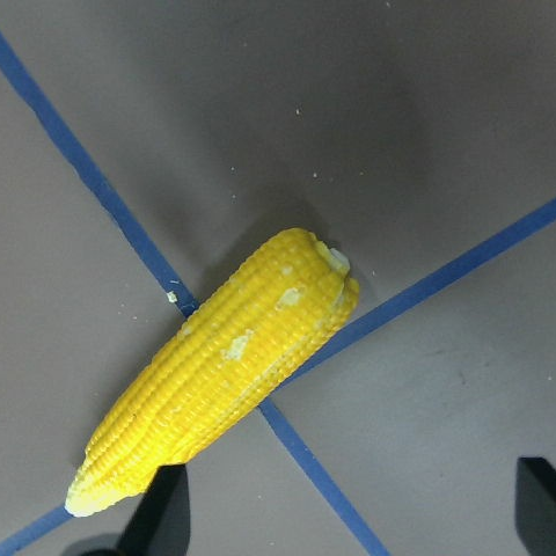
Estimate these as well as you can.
up/down move to align with the corn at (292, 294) (tool frame): Up: 44 mm.
approach-axis distance from fingertips to the corn: 66 mm.
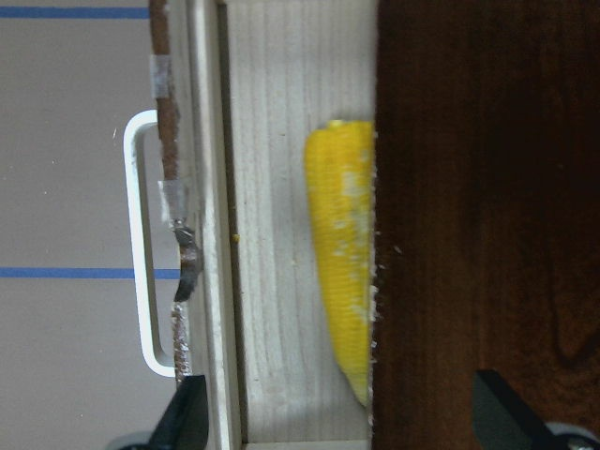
up/down move to align with the corn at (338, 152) (tool frame): Up: 90 mm.
approach-axis distance from fingertips to the corn: 113 mm.
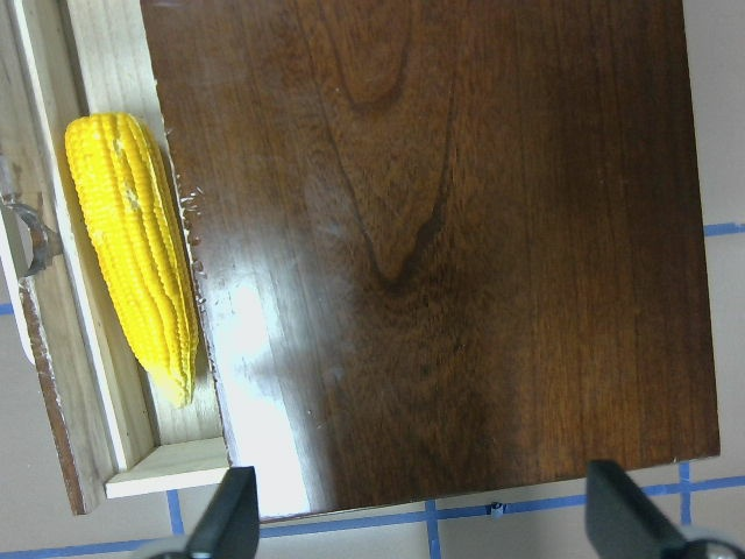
up/down move to align with the corn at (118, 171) (tool frame): Up: 103 mm.
approach-axis distance from fingertips to the corn: 159 mm.
